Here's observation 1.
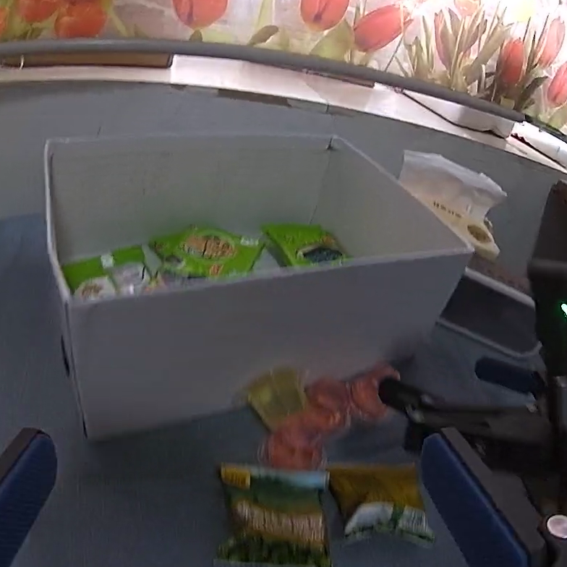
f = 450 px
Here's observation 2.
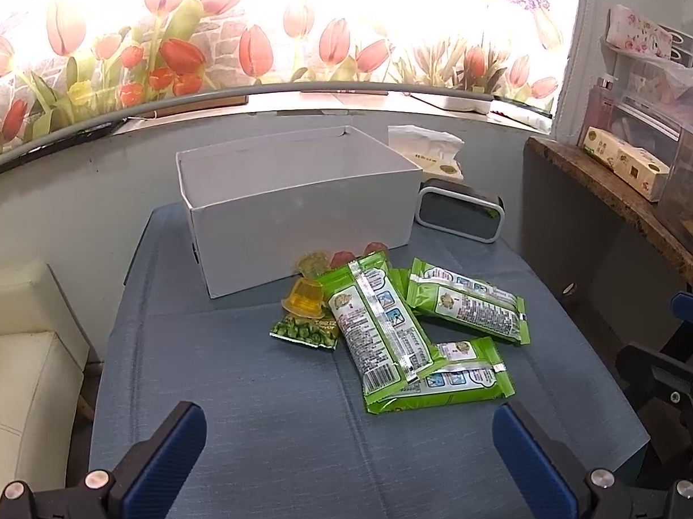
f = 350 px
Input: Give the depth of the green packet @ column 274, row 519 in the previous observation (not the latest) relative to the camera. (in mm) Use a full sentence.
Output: The depth at the green packet @ column 274, row 519 in the previous observation (not the latest) is 225mm.
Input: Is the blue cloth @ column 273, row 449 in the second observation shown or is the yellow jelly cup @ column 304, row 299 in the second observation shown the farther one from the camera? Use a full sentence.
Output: For the blue cloth @ column 273, row 449 in the second observation shown versus the yellow jelly cup @ column 304, row 299 in the second observation shown, the deeper object is the yellow jelly cup.
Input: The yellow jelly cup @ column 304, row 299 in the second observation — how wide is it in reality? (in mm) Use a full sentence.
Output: Edge to edge, the yellow jelly cup @ column 304, row 299 in the second observation spans 40mm.
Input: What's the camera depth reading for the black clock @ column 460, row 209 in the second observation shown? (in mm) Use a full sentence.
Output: The camera sees the black clock @ column 460, row 209 in the second observation shown at a depth of 498mm.
